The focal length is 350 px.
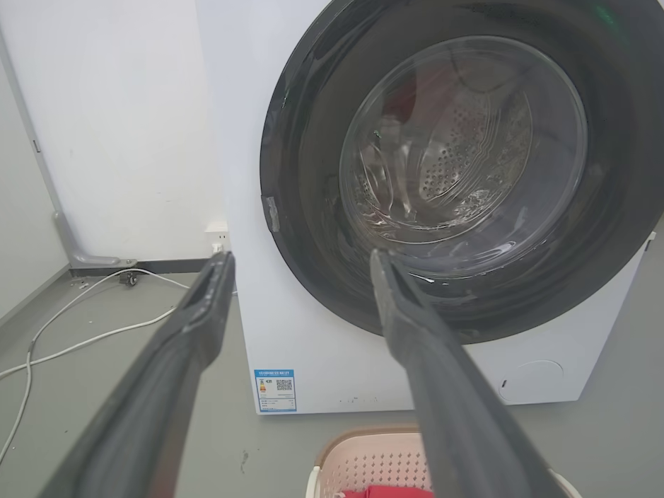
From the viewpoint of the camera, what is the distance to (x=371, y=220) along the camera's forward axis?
494mm

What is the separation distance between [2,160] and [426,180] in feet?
3.569

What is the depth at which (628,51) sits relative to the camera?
353 millimetres

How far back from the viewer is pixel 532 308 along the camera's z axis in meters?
0.501

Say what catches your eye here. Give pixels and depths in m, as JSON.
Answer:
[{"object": "basket", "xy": [370, 458], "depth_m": 0.515}]

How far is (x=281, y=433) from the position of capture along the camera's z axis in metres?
0.660

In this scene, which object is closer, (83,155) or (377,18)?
(377,18)

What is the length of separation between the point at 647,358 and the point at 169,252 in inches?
53.49

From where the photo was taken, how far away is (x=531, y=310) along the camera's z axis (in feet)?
1.648

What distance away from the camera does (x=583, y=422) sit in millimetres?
662

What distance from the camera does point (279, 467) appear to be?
603 millimetres

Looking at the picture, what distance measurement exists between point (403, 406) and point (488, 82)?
1.840ft

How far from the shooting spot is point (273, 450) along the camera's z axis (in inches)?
24.83

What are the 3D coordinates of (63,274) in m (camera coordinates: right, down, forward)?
(-0.960, 0.093, 1.169)

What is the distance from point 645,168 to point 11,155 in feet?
4.421

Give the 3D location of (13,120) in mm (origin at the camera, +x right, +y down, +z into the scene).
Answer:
(-886, -357, 874)

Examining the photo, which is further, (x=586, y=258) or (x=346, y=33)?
(x=586, y=258)
